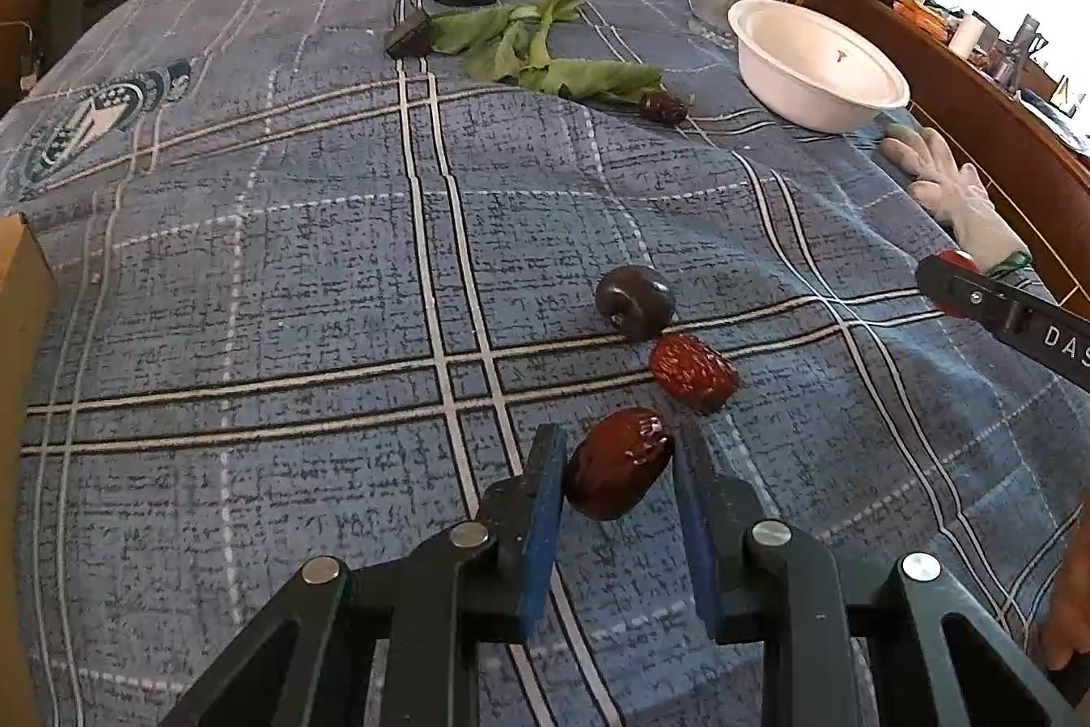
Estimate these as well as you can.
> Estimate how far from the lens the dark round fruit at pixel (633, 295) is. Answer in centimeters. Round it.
Close to 16 cm.
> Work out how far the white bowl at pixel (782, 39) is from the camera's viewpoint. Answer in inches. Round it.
It's about 14 in away.
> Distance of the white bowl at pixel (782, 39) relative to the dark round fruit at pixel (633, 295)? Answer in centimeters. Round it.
~32 cm
